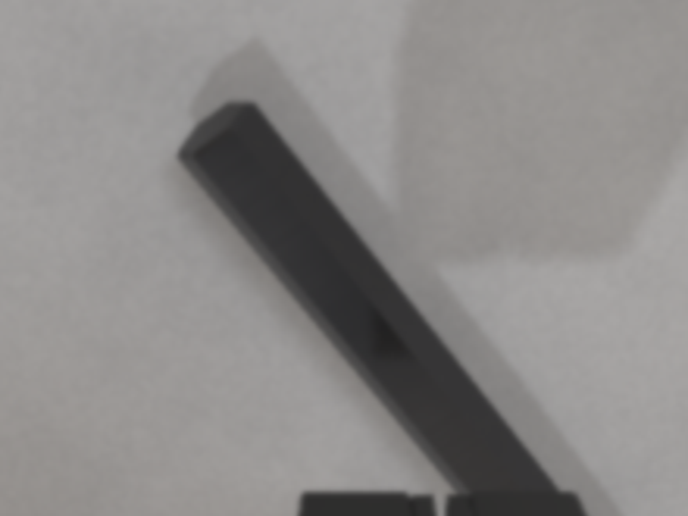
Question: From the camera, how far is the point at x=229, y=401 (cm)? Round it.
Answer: about 13 centimetres

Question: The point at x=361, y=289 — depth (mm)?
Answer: about 118 millimetres

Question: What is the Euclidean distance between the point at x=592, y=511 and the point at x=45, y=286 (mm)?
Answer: about 57 millimetres

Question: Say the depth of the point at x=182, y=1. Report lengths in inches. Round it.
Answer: about 4 inches

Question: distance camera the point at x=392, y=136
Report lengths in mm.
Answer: about 120 millimetres

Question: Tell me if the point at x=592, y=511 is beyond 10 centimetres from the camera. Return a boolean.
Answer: true

